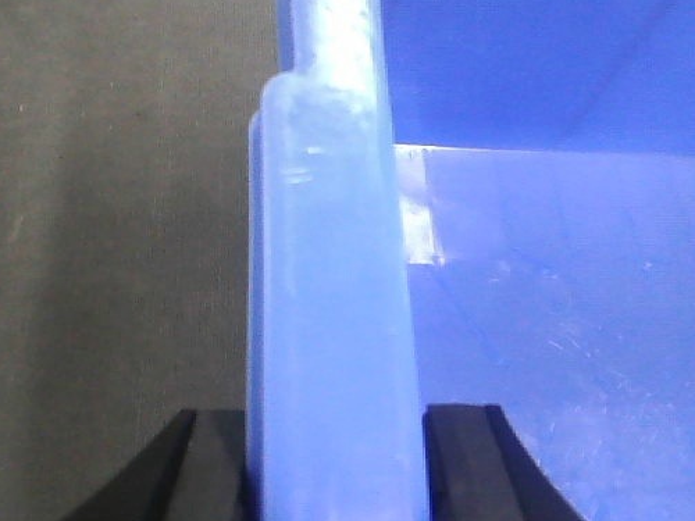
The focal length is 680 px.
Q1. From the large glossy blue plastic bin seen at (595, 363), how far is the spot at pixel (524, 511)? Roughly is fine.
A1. 235 mm

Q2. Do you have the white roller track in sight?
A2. no

